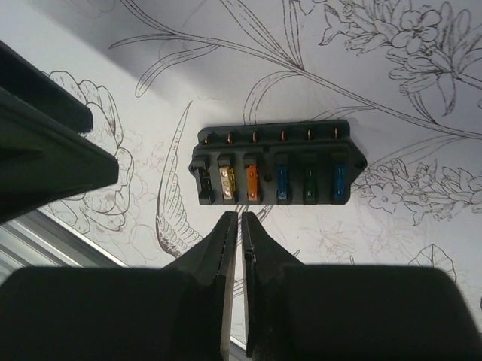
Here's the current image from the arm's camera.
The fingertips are 6.0 centimetres off the table.
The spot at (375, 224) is 0.0 centimetres above the table.
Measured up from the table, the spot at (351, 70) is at 0.0 centimetres.
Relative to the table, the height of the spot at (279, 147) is 3.0 centimetres.
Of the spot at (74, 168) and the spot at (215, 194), the spot at (215, 194) is lower.
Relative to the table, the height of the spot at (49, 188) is 9.9 centimetres.
